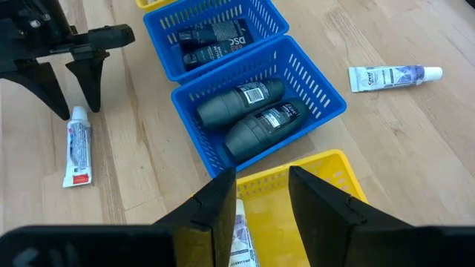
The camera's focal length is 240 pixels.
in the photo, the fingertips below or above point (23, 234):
above
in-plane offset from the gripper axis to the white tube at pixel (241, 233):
0.008 meters to the left, 0.112 meters down
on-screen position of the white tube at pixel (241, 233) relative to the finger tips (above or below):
below
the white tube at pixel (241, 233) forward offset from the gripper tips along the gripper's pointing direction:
0.085 meters
